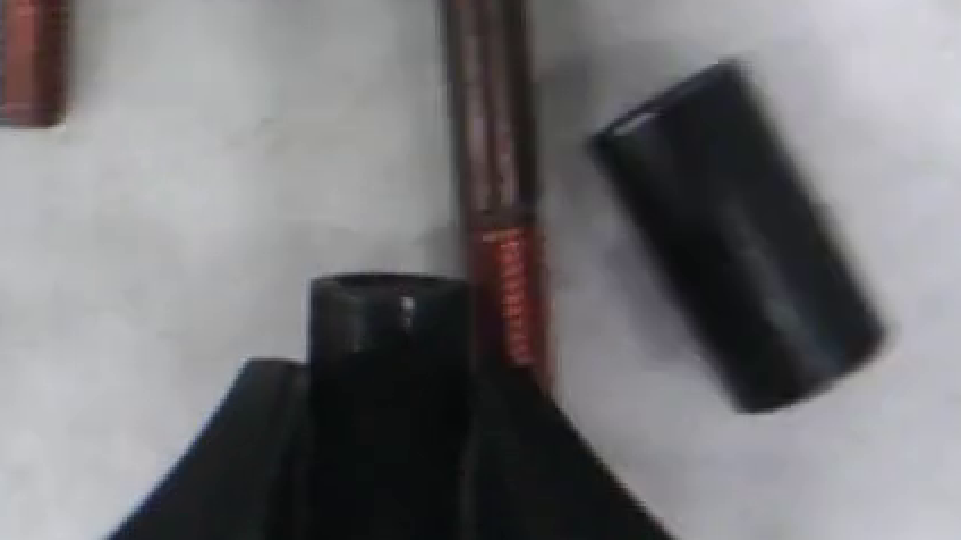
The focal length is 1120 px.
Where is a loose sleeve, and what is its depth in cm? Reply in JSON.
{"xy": [737, 237], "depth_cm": 11.8}
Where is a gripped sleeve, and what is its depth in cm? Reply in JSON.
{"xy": [386, 441], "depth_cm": 11.2}
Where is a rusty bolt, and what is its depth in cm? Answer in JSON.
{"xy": [486, 80], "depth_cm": 12.8}
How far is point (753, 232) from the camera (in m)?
0.118
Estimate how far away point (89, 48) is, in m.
0.146
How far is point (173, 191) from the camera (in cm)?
14.5
